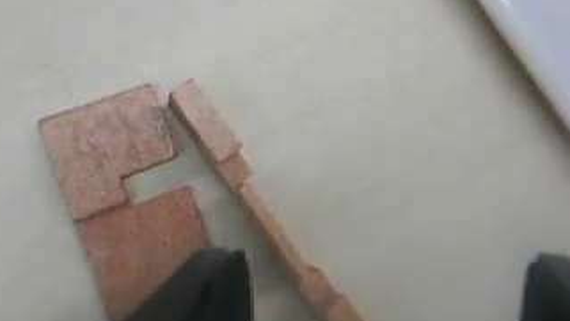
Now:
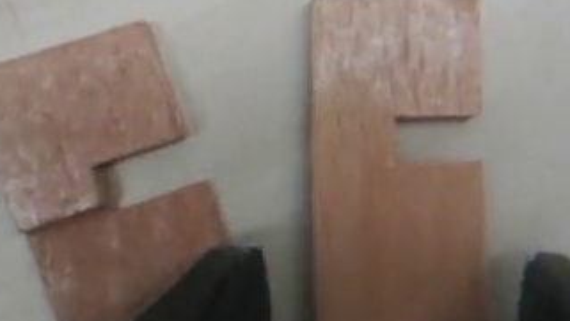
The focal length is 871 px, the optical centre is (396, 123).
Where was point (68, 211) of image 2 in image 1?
[105, 206]
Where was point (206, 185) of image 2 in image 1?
[189, 188]
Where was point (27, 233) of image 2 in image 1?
[77, 221]
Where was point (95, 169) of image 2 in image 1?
[120, 179]
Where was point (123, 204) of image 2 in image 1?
[137, 201]
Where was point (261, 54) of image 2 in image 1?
[225, 102]
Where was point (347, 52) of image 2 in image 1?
[279, 99]
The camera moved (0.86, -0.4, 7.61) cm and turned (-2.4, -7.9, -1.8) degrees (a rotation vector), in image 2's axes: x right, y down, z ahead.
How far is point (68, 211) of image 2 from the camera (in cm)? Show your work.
Match in image 1: (105, 206)
Lens distortion: small
With the camera's turn undone = (105, 206) rotated by (2.4, 7.9, 1.8) degrees = (232, 160)
Parallax in x = 232 - 68 = 164 px
Pixels from centre = 232 - 396 = -164 px
Depth = (focal length * move right - pixels from centre * move ahead) / parallax = (871 * 0.86 - (-164) * 7.61) / 164 = (749.06 - (-1248.04)) / 164 = 1997.1 / 164 = 12.2 cm
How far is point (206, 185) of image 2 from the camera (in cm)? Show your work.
Match in image 1: (189, 188)
Lens distortion: small
With the camera's turn undone = (189, 188) rotated by (2.4, 7.9, 1.8) degrees = (312, 146)
Parallax in x = 312 - 206 = 106 px
Pixels from centre = 312 - 396 = -84 px
Depth = (focal length * move right - pixels from centre * move ahead) / parallax = (871 * 0.86 - (-84) * 7.61) / 106 = (749.06 - (-639.24)) / 106 = 1388.3 / 106 = 13.1 cm
